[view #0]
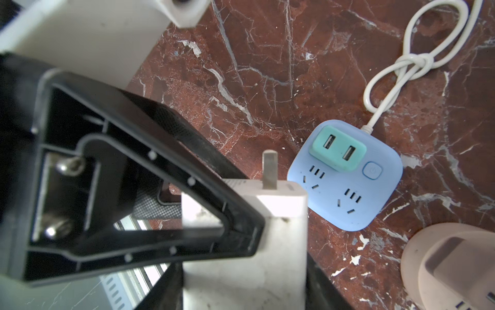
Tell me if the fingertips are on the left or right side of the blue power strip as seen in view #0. Left
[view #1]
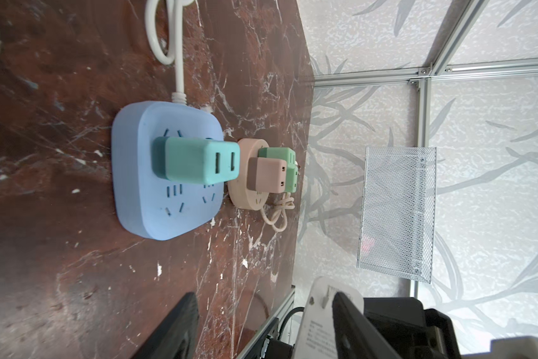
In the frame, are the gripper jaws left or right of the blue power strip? Right
